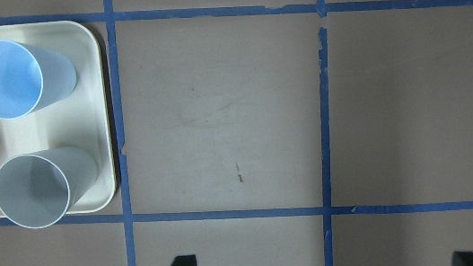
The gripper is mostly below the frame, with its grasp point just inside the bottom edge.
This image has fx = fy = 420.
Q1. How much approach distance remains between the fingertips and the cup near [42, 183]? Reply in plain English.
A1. The along-axis distance from the fingertips to the cup near [42, 183] works out to 11.8 in.

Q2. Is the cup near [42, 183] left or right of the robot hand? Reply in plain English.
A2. The cup near [42, 183] lies to the gripper's left.

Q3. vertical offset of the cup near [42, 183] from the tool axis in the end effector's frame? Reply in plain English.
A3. For the arm to point straight at the cup near [42, 183], its up/down shift in the gripper's own frame is 2.2 in down.

